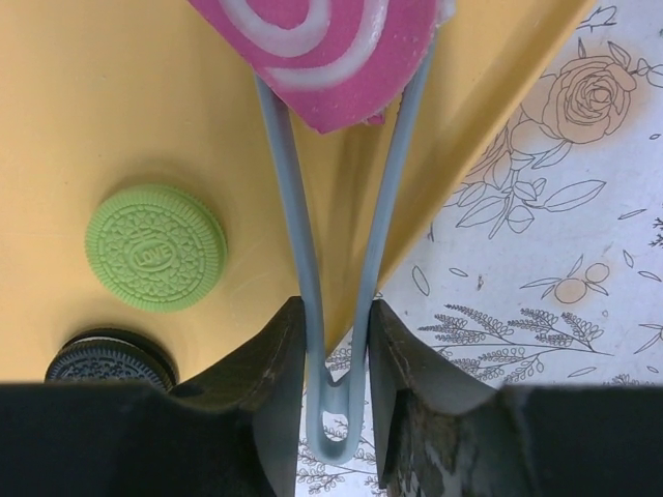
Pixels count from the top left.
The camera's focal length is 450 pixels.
what is distance between pixel <403, 250> and pixel <121, 216>
Give it in cm.
Just about 9.2 cm.
Pixel <403, 250> — depth? Give it in cm.
I'd say 15.2 cm.
Compute the depth of pixel <240, 243> in camera coordinates. Give it in cm.
Somewhere near 15.3 cm.
what depth is pixel <175, 153> at
Give it in cm.
Roughly 14.3 cm from the viewpoint.
How far away from the viewer does pixel <24, 240> sit? Give it in cm.
Estimated at 15.5 cm.
need distance pixel <175, 153> to pixel <24, 240>
Give it in cm.
Approximately 6.4 cm.
Pixel <240, 243> is how far from pixel <207, 121>? Give it in cm.
I'd say 4.1 cm.
At what distance from the camera does pixel <121, 216> appear? Give it in cm.
Somewhere near 14.3 cm.
